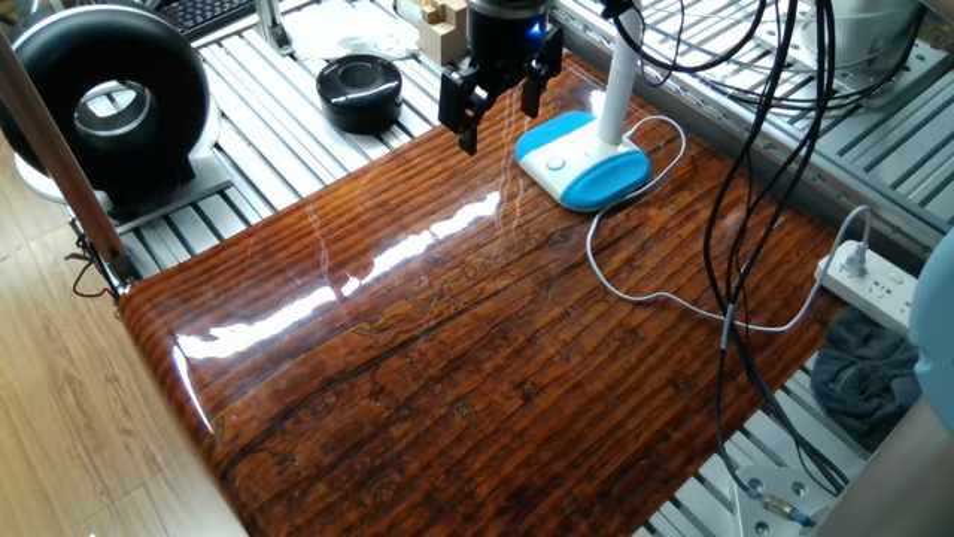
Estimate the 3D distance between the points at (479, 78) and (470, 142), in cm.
7.6
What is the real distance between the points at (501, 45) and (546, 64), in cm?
12.1
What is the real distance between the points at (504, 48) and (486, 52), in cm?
1.9
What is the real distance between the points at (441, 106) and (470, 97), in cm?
3.1
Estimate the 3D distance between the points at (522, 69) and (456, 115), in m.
0.084
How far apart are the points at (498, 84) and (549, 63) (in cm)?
9.5
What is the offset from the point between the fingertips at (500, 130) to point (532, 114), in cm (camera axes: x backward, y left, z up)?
-1.2, -3.6, 2.0
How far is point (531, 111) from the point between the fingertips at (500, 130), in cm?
4.3
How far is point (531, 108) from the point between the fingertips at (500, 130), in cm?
4.4
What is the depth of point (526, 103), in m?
0.753
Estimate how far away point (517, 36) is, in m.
0.612
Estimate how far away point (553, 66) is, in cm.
71.6
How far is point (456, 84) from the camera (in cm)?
63.4
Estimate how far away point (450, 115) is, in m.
0.672
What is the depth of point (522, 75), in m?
0.691
